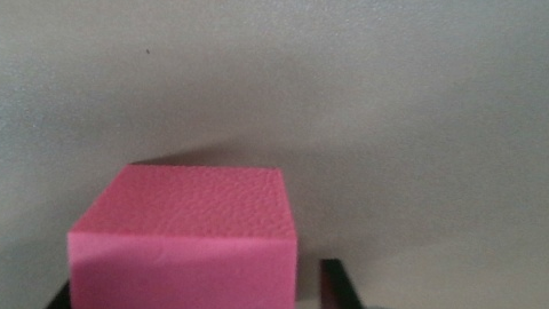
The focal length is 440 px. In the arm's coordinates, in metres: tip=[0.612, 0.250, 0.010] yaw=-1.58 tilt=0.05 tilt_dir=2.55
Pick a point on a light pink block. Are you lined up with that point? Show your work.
Light pink block: pixel (184, 251)
Where the gripper would land: (212, 271)
Gap right in the image ≈ -0.003 m
Gap up in the image ≈ 0.031 m
Image right, in the arm's axes = (cos(yaw), sin(yaw)) = (cos(-1.58), sin(-1.58)) = (-0.009, -1.000)
Image up, in the arm's axes = (-sin(yaw), cos(yaw)) = (1.000, -0.009)
Move = gap right * image right + gap up * image up = -0.003 * (-0.009, -1.000) + 0.031 * (1.000, -0.009) = (0.031, 0.003) m
Goal = tip + move = (0.612, 0.250) + (0.031, 0.003) = (0.643, 0.253) m
Length of the move = sqrt(0.031^2 + 0.003^2) = 0.031 m
Lined up (within 0.02 m)? 0.031 >= 0.02, so no
